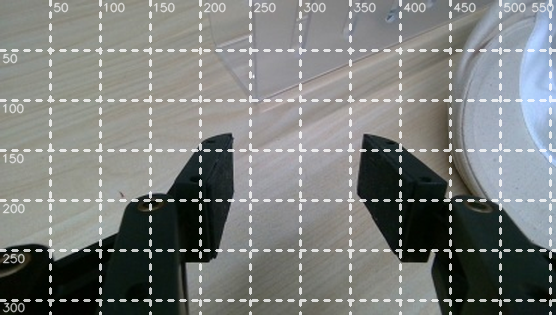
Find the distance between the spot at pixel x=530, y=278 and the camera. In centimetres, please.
5 cm

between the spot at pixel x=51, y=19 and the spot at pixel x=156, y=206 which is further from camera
the spot at pixel x=51, y=19

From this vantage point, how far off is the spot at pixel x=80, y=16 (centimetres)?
23 cm

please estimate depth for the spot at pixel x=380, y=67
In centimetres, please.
21 cm

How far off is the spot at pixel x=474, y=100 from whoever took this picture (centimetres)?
16 cm

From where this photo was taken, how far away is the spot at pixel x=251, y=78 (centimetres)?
20 cm

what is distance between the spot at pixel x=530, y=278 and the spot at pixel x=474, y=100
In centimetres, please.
14 cm

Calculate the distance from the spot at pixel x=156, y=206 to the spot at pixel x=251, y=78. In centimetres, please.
14 cm

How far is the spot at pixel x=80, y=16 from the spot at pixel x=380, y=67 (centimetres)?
24 cm

